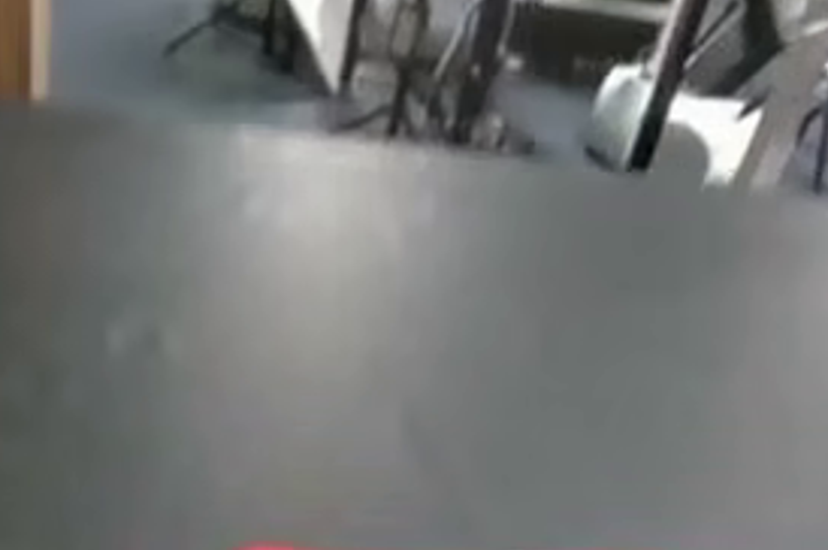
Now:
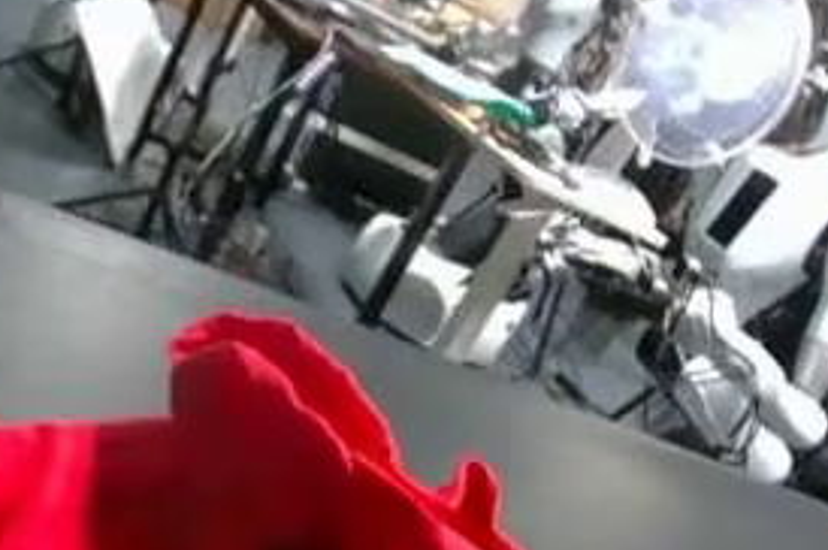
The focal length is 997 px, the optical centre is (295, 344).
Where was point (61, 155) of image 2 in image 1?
[281, 97]
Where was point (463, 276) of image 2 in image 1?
[737, 109]
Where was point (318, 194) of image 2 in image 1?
[534, 68]
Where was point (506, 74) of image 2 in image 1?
out of view
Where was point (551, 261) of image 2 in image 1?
out of view
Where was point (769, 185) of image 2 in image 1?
out of view
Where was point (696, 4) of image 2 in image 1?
out of view
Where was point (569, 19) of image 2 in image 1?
out of view
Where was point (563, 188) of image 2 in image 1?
out of view
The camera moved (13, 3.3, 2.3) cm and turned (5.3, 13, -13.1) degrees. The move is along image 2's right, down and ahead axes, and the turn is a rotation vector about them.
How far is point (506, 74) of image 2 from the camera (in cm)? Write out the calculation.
Same point in image 1: out of view, so can't triangulate
Depth by eye ≈ 292.5 cm
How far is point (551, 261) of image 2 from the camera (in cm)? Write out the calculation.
Same point in image 1: out of view, so can't triangulate
Depth by eye ≈ 201.6 cm
